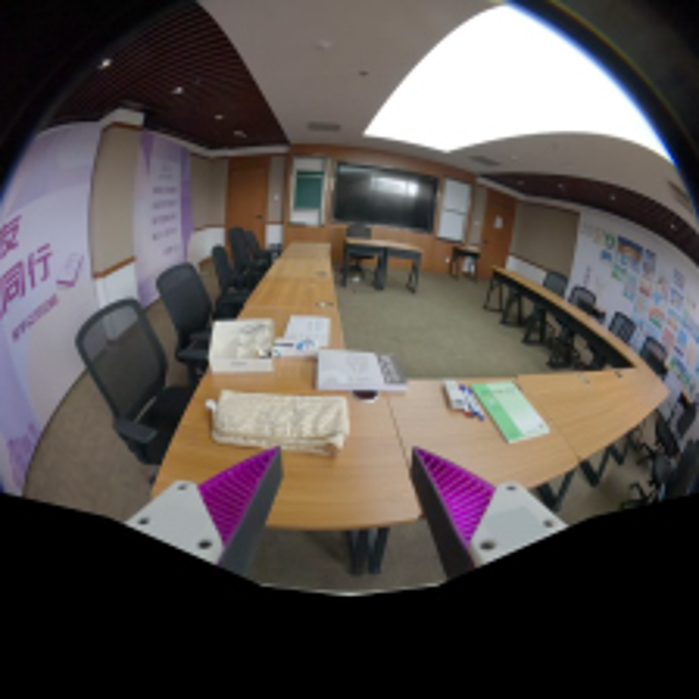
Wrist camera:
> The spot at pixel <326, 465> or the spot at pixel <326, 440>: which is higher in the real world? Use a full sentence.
The one that's higher is the spot at pixel <326, 440>.
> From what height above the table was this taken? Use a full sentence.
The lens's height over the table is 20.3 in.
